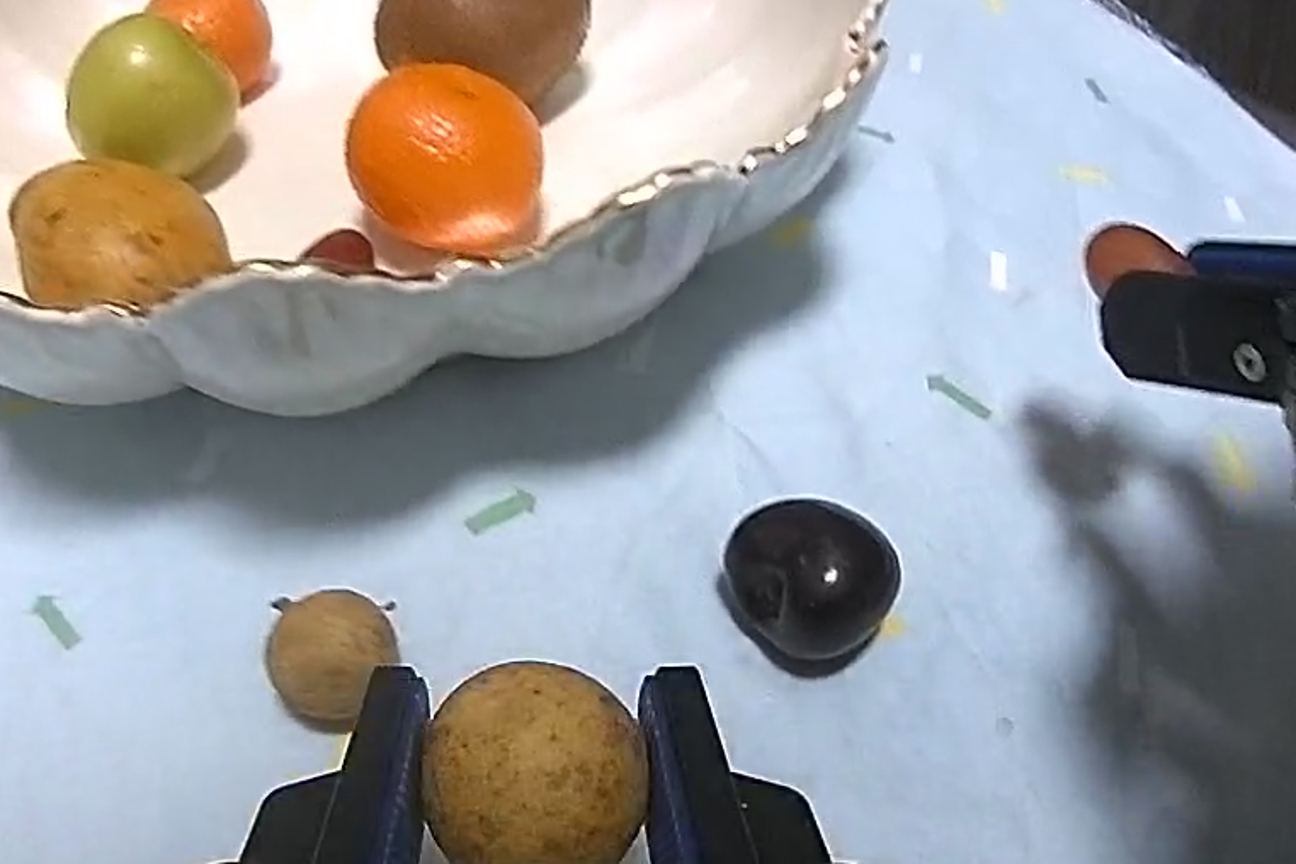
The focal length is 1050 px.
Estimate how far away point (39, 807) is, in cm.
15.7
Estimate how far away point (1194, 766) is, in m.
0.147
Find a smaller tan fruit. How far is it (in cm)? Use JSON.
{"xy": [334, 650], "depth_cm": 16.0}
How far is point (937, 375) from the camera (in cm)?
21.7
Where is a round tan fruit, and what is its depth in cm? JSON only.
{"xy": [533, 778], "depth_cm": 10.1}
